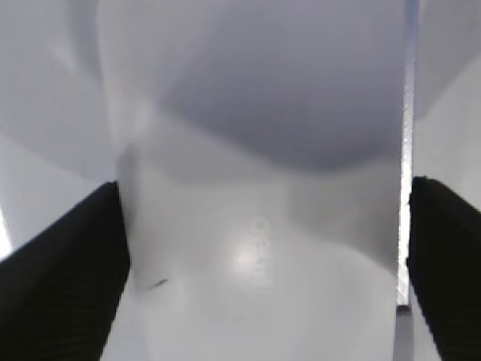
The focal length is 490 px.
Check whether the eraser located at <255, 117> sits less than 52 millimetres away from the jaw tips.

yes

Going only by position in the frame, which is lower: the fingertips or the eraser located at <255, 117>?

the fingertips

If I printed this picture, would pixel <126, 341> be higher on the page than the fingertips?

no

